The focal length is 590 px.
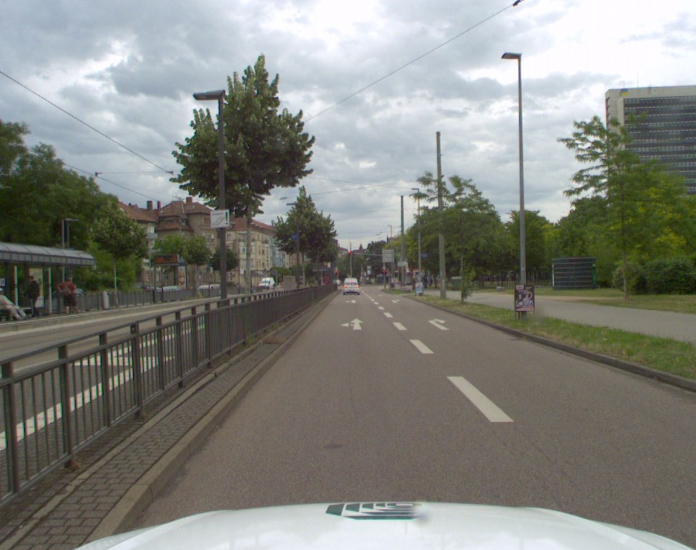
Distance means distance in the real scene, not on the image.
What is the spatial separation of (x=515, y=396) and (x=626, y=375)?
275cm

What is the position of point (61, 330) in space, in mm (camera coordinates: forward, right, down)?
(21017, -10018, 1918)

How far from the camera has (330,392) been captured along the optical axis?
25.1 feet

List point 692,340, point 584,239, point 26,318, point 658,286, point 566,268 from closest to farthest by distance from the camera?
point 692,340, point 26,318, point 658,286, point 566,268, point 584,239

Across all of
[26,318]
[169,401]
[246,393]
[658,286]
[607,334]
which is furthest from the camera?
[658,286]

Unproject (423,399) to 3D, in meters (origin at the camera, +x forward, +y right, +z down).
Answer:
(7.25, 0.96, 1.53)

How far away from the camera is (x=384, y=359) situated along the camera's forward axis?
10984mm

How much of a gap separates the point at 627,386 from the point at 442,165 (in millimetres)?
32770

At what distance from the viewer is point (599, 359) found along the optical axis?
10.7 metres

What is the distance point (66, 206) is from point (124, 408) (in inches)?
1514

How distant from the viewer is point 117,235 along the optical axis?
110 ft

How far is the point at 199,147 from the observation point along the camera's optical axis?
13.1 m

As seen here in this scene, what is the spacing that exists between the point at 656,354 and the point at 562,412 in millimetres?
4645

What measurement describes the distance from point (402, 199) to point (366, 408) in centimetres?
6448

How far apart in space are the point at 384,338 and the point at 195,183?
5.94 meters

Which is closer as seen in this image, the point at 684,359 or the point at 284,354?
the point at 684,359

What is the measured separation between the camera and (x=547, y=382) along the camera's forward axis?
8.40 m

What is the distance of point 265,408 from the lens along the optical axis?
265 inches

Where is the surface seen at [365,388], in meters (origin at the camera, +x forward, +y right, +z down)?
(7.92, 0.26, 1.52)

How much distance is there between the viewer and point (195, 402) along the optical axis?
659 cm

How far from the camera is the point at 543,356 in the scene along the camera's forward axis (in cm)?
1127

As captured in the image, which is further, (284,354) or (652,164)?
(652,164)
